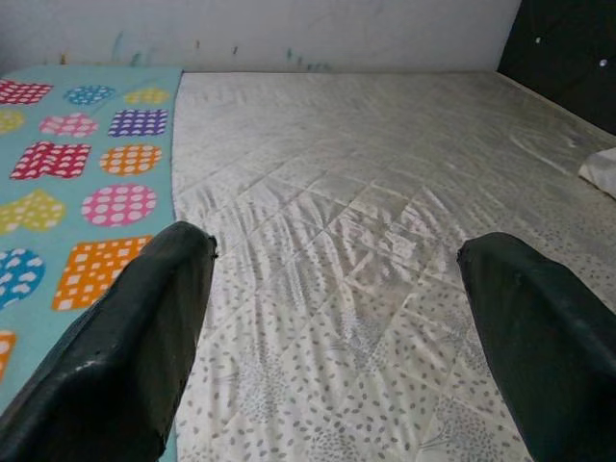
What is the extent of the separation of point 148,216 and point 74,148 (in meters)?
0.31

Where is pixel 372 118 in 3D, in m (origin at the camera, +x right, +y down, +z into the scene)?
(0.187, -0.314, 1.133)

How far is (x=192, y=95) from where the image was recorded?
1152 millimetres

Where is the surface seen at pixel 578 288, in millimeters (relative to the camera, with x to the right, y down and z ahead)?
(49, 11, 71)

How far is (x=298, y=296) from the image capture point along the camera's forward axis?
59.8cm

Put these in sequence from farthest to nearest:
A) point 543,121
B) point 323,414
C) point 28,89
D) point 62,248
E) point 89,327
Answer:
point 543,121, point 28,89, point 62,248, point 323,414, point 89,327

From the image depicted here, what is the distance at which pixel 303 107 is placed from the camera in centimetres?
115.7

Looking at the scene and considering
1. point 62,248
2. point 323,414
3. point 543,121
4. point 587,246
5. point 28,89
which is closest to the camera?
point 323,414

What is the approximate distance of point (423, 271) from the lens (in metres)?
0.66

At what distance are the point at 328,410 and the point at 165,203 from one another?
488 millimetres

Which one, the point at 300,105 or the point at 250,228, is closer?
the point at 250,228

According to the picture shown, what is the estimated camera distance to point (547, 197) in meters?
0.88

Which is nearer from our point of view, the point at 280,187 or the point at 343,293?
the point at 343,293

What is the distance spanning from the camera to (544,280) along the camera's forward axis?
7.4 cm

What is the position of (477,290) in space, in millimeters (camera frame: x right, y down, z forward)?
(42, 15, 97)

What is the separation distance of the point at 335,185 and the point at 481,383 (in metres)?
0.48

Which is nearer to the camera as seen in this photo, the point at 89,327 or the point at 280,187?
the point at 89,327

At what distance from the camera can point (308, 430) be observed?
446mm

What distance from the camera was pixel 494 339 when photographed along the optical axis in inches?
3.51

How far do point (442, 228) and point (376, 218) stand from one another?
4.96 inches

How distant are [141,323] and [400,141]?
1.04 metres

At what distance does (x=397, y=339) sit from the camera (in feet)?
1.81

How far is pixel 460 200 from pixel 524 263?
808mm
